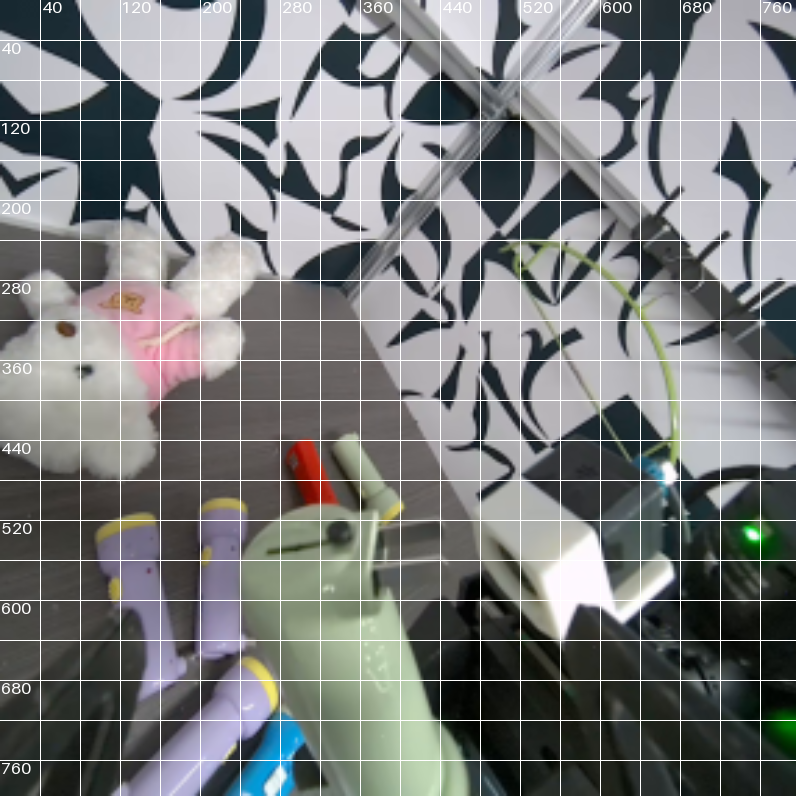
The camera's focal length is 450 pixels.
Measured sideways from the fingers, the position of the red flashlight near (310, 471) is 45 millimeters left.
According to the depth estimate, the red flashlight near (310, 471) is 530 millimeters from the camera.
